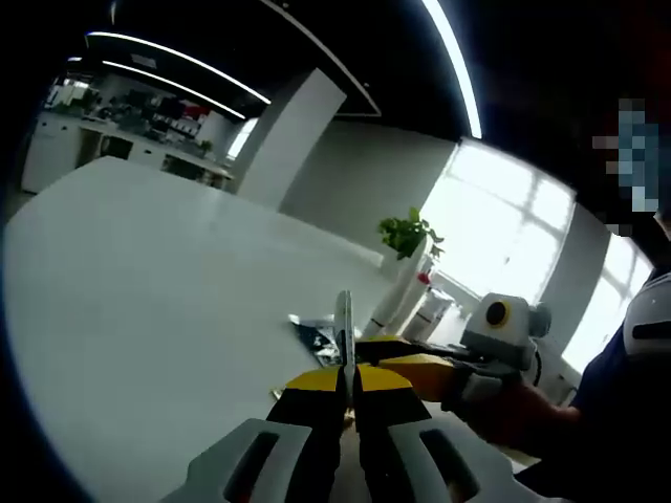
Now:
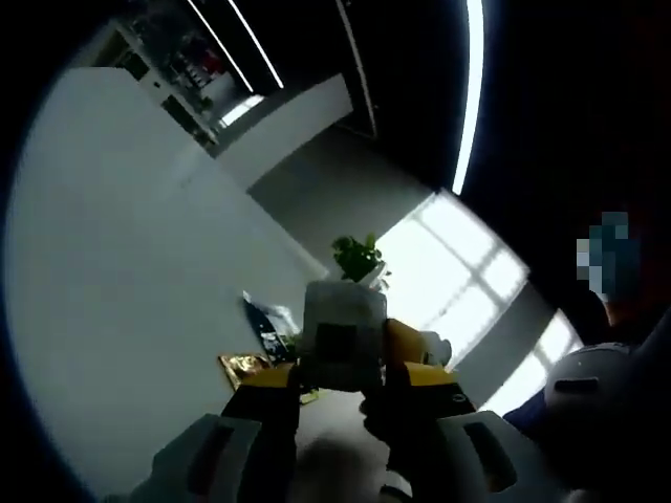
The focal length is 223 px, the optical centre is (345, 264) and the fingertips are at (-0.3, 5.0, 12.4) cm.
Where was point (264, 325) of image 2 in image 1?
[318, 340]
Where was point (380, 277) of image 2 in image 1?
[432, 245]
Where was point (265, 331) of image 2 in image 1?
[320, 348]
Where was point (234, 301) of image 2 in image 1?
[281, 326]
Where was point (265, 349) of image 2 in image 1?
[322, 365]
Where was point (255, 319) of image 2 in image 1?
[307, 338]
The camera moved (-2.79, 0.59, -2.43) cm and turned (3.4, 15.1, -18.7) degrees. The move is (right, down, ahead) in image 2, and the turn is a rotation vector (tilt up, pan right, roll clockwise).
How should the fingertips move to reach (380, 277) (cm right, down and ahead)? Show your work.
Match in image 1: (432, 245)
Lens distortion: too large to triangulate
Depth ≈ 35.6 cm
Right of the camera = (x - centre x) · depth / focal length = (380 - 345) · 35.6 / 223 = 5.6 cm
Down from the camera = (y - centre y) · depth / focal length = (277 - 264) · 35.6 / 223 = 2.1 cm
Offset = (right, down, depth) - fingertips = (5.6, 2.1, 35.6) - (-0.3, 5.0, 12.4) = (5.9, -2.9, 23.2) cm
Between the fingers? no
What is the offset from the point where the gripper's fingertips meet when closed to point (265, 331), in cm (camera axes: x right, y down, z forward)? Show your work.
Match in image 1: (320, 348)
Lens distortion: too large to triangulate
Depth ≈ 25.5 cm
Right of the camera ≈ -10.0 cm
Down from the camera ≈ 8.4 cm
Offset = (right, down, depth) - fingertips = (-10.0, 8.4, 25.5) - (-0.3, 5.0, 12.4) = (-9.7, 3.4, 13.1) cm
Between the fingers? no
